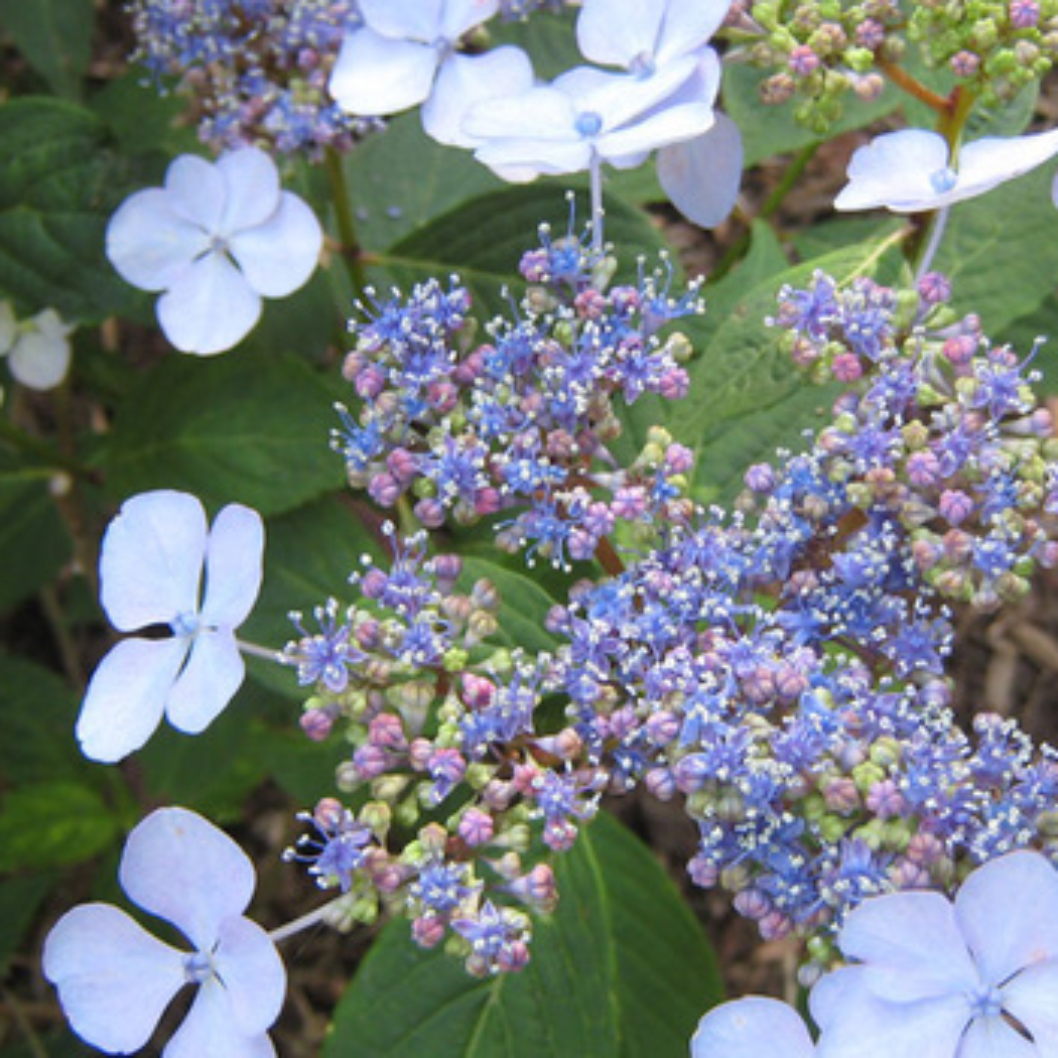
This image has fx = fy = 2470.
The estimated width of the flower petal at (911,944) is 2 cm.
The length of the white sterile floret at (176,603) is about 3 cm.
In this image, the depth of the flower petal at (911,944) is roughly 31 cm.
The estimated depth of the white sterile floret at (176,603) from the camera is 34 cm.
